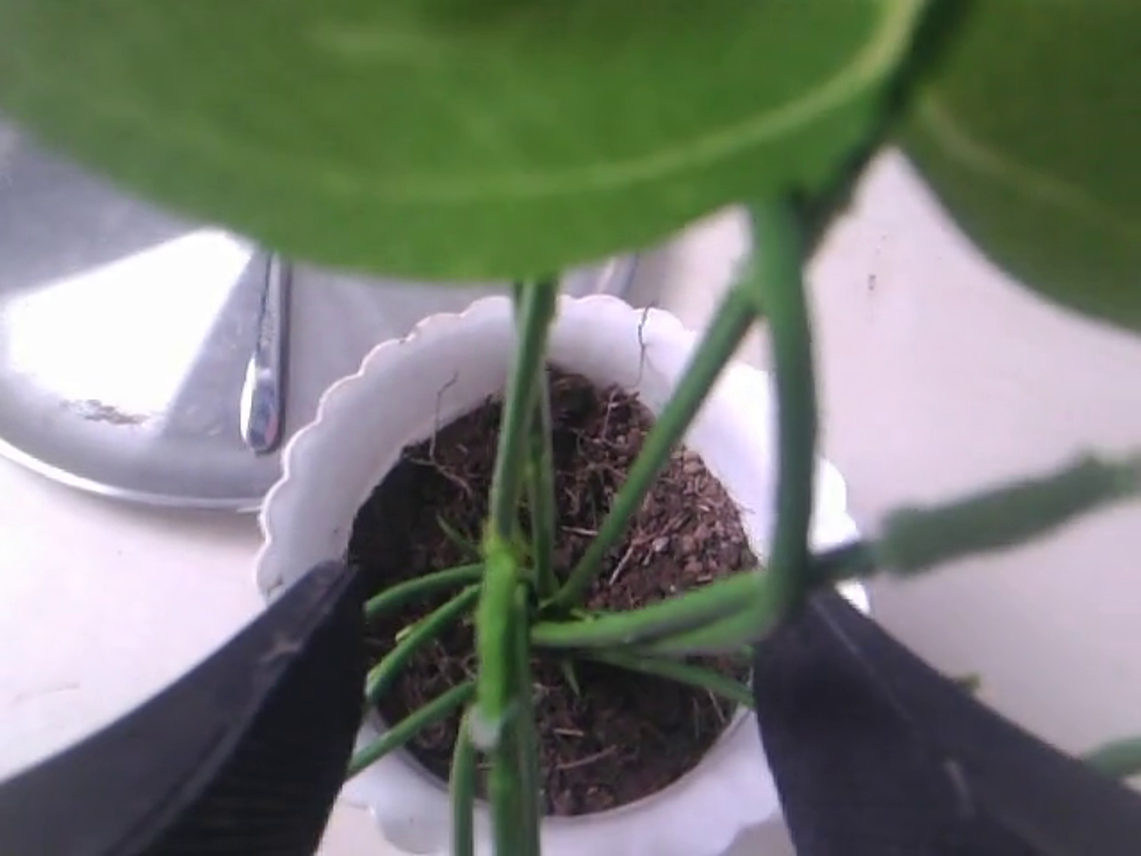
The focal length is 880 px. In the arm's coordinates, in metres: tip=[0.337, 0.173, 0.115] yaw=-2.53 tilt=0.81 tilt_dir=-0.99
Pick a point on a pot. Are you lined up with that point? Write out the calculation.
Pot: pixel (357, 430)
Spot straight below the gripper: (546, 693)
Error right in the picture: about -0.040 m
Error up in the picture: about 0.045 m
Picture right, in the arm's axes = (cos(yaw), sin(yaw)) = (cos(-2.53), sin(-2.53)) = (-0.819, -0.574)
Picture up, in the arm's axes = (-sin(yaw), cos(yaw)) = (0.574, -0.819)
Move = error right * picture right + error up * picture up = -0.040 * (-0.819, -0.574) + 0.045 * (0.574, -0.819) = (0.059, -0.014) m
Target = tip + move = (0.337, 0.173) + (0.059, -0.014) = (0.396, 0.159) m
Distance to move = sqrt(0.059^2 + (-0.014)^2) = 0.061 m
Lined up (within 0.02 m)? 0.061 >= 0.02, so no
